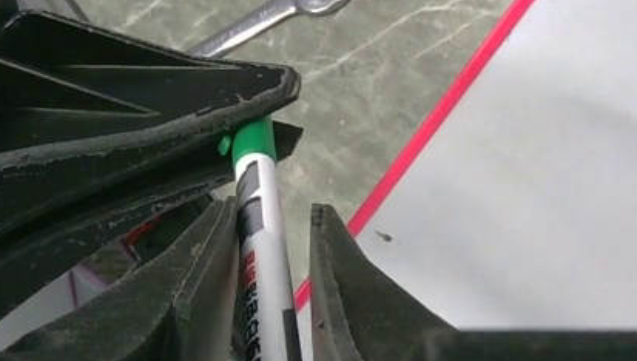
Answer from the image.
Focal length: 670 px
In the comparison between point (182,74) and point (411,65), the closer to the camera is point (182,74).
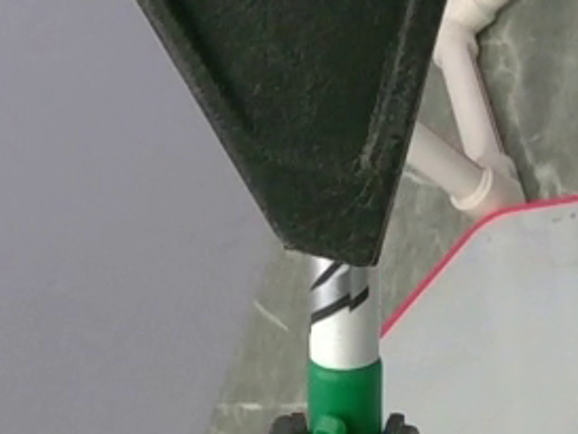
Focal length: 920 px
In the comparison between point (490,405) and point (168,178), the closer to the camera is point (490,405).
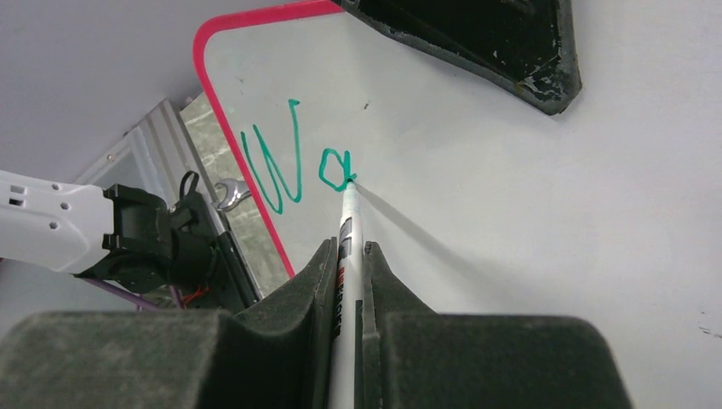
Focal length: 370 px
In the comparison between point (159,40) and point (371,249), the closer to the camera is point (371,249).
